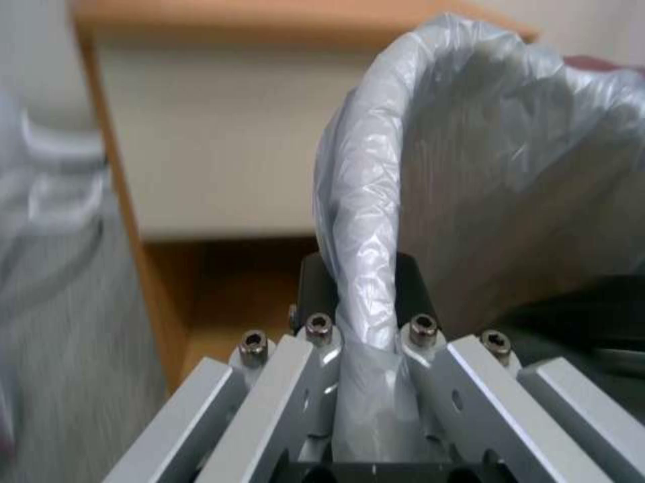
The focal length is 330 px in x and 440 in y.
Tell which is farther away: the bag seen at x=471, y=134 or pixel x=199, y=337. pixel x=199, y=337
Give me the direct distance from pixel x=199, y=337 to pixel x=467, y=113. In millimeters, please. 480
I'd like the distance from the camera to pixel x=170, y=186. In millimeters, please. 318
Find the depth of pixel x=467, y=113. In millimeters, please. 135
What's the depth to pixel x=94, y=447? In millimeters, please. 461
